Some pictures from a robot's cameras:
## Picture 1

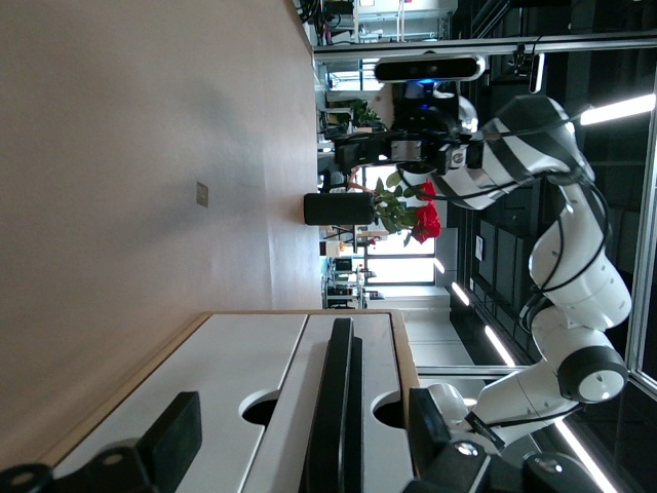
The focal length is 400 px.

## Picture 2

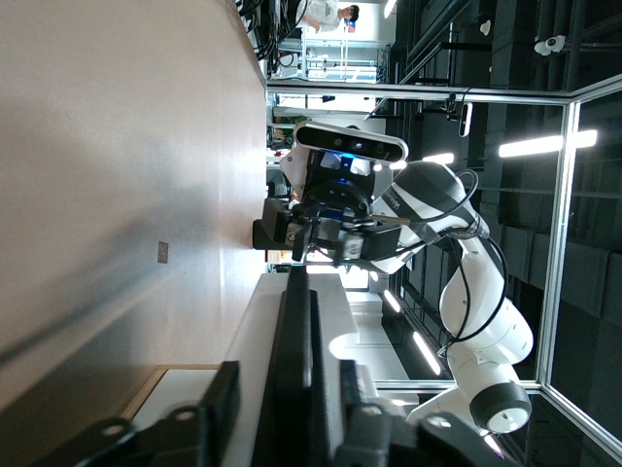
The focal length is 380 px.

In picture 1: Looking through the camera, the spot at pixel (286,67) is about 91 cm away.
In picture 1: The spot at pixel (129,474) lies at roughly 10 cm from the camera.
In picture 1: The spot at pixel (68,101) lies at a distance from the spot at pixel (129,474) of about 22 cm.
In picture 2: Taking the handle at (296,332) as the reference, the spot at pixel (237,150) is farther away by 68 cm.
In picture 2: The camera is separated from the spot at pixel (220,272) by 70 cm.
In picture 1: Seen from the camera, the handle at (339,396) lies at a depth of 21 cm.
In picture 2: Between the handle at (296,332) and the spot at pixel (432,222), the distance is 45 cm.
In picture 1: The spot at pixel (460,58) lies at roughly 42 cm from the camera.
